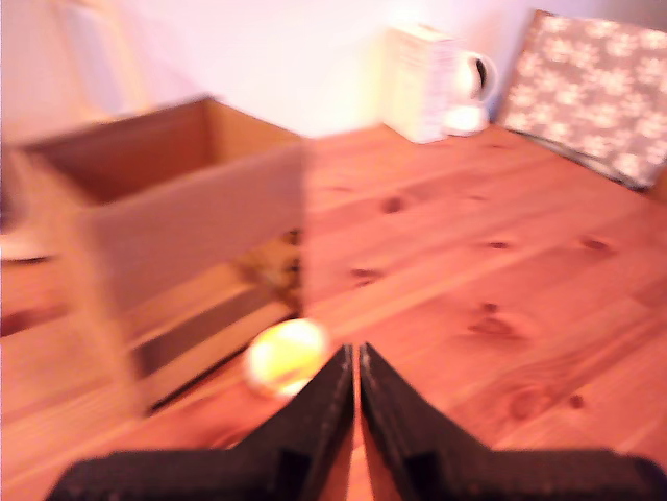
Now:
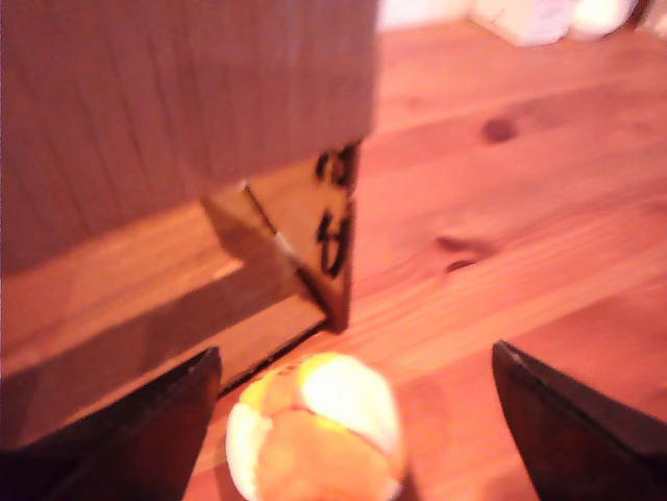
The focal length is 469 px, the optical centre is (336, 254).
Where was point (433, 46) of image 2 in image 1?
[355, 148]
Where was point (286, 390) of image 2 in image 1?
[274, 332]
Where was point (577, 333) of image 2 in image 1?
[422, 312]
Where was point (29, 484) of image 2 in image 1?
on the gripper
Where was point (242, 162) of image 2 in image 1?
[254, 238]
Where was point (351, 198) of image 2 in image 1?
[298, 249]
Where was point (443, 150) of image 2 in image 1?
[358, 219]
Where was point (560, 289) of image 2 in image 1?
[416, 292]
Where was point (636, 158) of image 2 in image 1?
[473, 217]
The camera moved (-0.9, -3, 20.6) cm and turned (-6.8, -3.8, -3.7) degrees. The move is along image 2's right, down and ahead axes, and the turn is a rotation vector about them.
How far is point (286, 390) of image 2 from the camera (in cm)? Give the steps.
Same point in image 1: (274, 332)
Lens distortion: small
Corrected for the turn = (274, 332) rotated by (6.8, 3.8, 3.7) degrees = (303, 272)
Shift in y = 272 − 390 = -118 px
Pixels from centre = 272 − 254 = 18 px
Depth = (focal length × move down − pixels from centre × move ahead) ÷ shift = (469 × (-3) − 18 × 20.6) ÷ (-118) = (-1407 − 370.8) ÷ (-118) = -1777.8 ÷ (-118) = 15.1 cm
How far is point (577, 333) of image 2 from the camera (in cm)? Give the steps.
Same point in image 1: (422, 312)
Lens distortion: small
Corrected for the turn = (422, 312) rotated by (6.8, 3.8, 3.7) degrees = (452, 263)
Shift in x = 452 − 577 = -125 px
Pixels from centre = 452 − 336 = 116 px
Depth = (focal length × move right − pixels from centre × move ahead) ÷ shift = (469 × (-0.9) − 116 × 20.6) ÷ (-125) = (-422.1 − 2389.6) ÷ (-125) = -2811.7 ÷ (-125) = 22.5 cm
